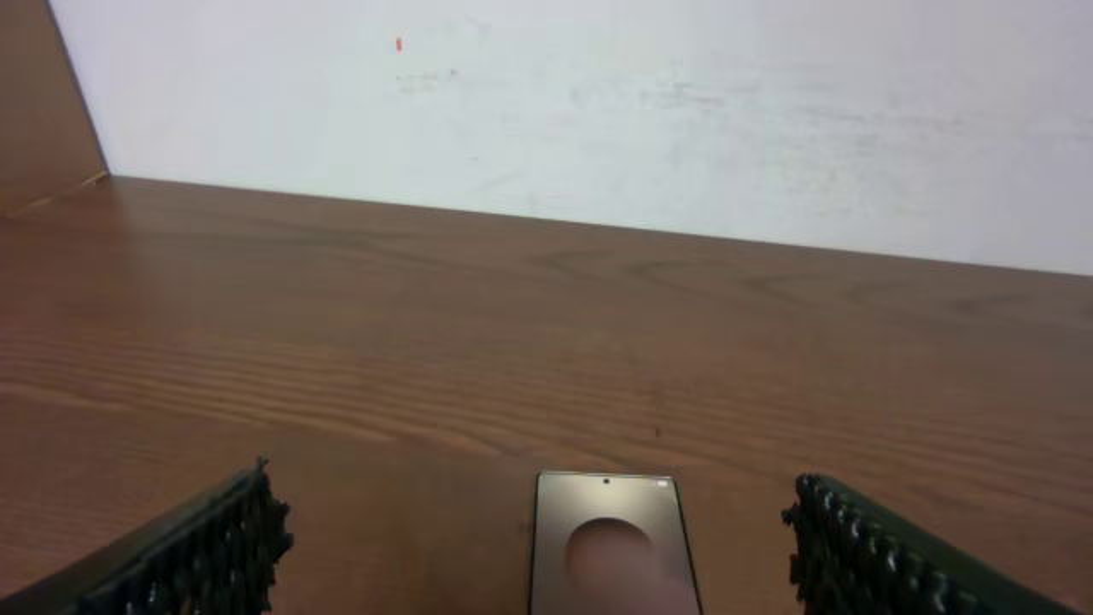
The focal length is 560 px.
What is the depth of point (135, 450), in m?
0.299
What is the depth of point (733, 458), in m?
0.330
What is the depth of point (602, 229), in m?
0.600
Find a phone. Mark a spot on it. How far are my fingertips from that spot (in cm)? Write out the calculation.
Where the fingertips would meet: pixel (545, 504), depth ≈ 9.5 cm
Phone: pixel (612, 569), depth ≈ 26.4 cm
Ahead = object depth - fingertip depth = 26.4 - 9.5 = 16.9 cm
Right of the fingertips ≈ 3.0 cm
Down from the fingertips ≈ 9.1 cm
Straight-line distance = √(ahead² + right² + down²) = √(16.9² + 3.0² + 9.1²) = 19.4 cm
